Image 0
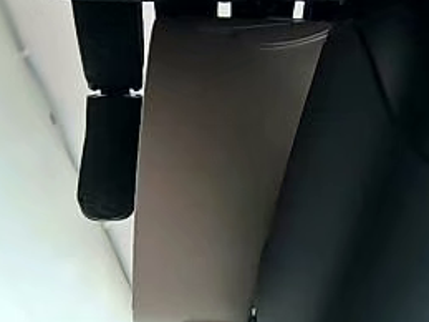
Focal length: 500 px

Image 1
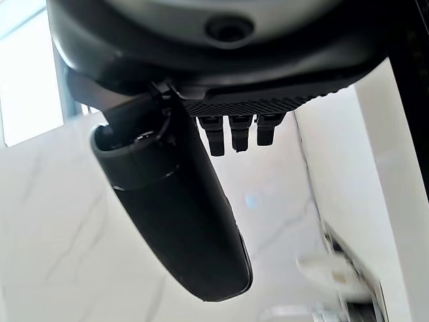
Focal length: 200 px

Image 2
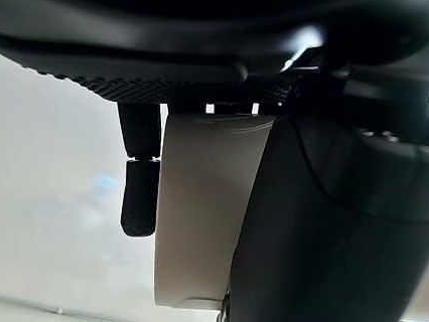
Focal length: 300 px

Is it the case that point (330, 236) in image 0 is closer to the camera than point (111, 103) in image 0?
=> Yes.
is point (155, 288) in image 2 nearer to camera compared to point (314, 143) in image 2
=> No.
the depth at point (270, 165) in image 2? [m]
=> 0.064 m.
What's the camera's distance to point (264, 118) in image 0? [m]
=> 0.094 m.
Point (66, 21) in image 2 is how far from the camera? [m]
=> 0.048 m.
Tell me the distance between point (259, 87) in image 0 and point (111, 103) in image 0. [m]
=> 0.068 m.
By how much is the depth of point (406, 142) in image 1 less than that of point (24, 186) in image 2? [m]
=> 0.347 m.
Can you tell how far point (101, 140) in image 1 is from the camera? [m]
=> 0.062 m.
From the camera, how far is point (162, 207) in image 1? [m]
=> 0.068 m.
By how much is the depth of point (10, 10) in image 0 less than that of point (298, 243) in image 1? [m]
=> 0.102 m.
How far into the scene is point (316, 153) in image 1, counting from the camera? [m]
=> 0.556 m.
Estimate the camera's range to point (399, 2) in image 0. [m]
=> 0.052 m.
